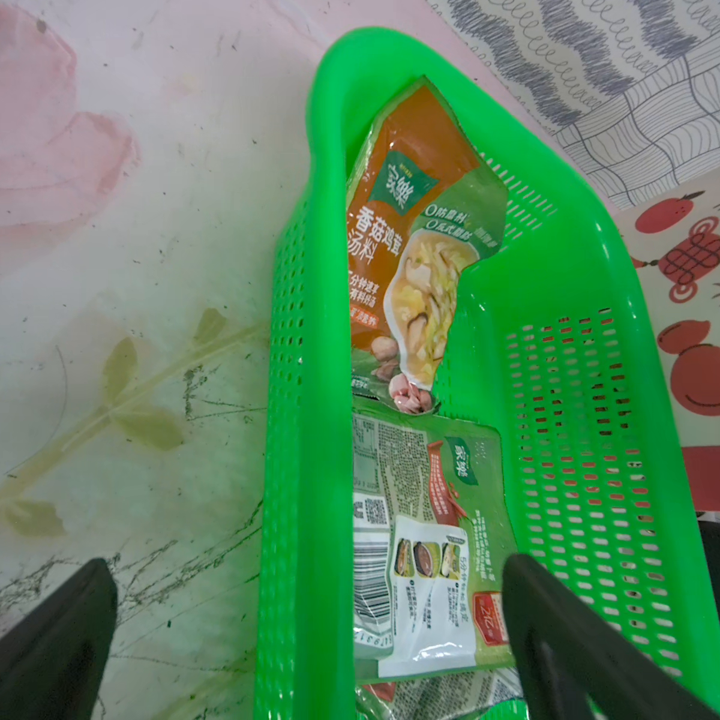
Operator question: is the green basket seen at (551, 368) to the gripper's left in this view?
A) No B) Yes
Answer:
A)
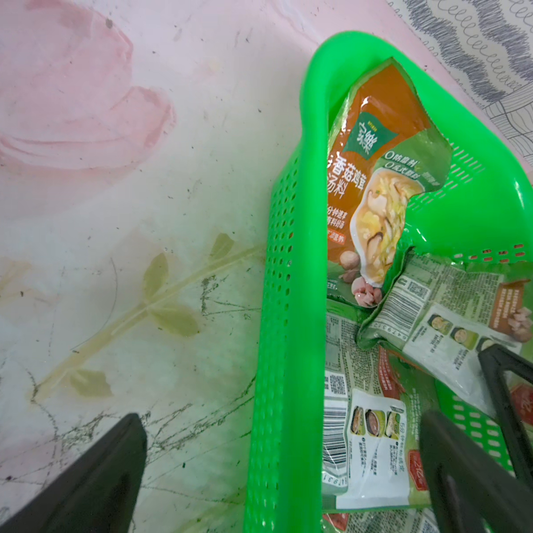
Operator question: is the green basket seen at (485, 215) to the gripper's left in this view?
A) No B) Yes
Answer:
A)
